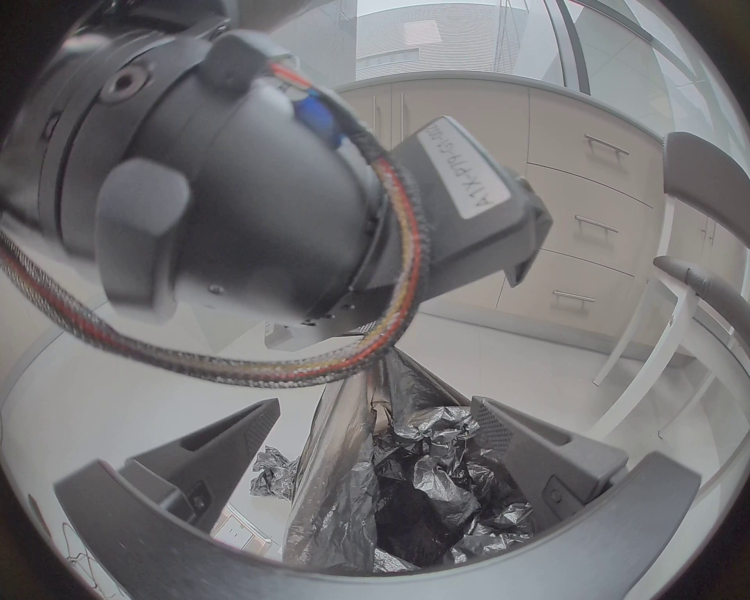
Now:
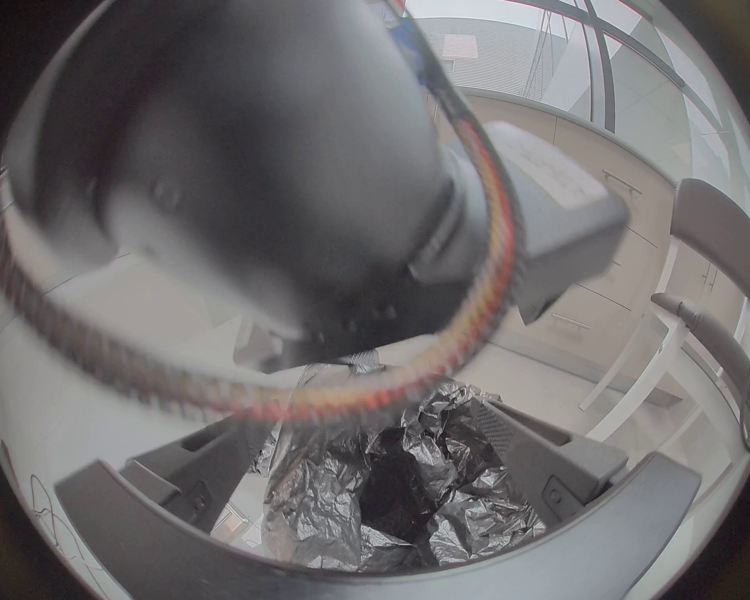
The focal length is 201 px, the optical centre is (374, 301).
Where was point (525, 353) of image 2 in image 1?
[531, 334]
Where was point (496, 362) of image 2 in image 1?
[503, 348]
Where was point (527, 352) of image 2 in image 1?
[533, 332]
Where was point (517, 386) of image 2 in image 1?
[527, 371]
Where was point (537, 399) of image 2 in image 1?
[549, 380]
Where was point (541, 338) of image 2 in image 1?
[545, 318]
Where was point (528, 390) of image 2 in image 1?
[538, 373]
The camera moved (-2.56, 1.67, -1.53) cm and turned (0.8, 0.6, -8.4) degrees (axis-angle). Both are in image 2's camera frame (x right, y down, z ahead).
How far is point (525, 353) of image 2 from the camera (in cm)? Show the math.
Match in image 1: (531, 334)
Lens distortion: too large to triangulate
Depth by eye ≈ 65.4 cm
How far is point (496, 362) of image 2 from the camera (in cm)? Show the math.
Match in image 1: (503, 348)
Lens distortion: too large to triangulate
Depth by eye ≈ 61.8 cm
